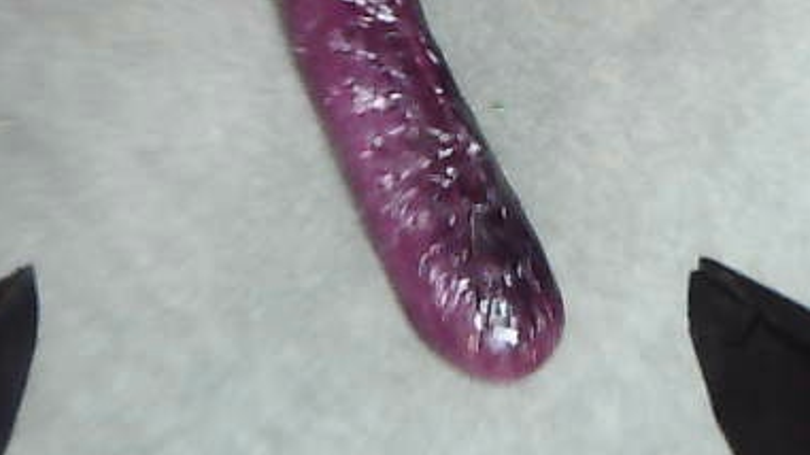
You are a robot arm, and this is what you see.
the eggplant at pixel [443, 217] camera depth = 23.6 centimeters.
the eggplant at pixel [443, 217] offset from gripper (L/R) = Right 1.9 centimeters.
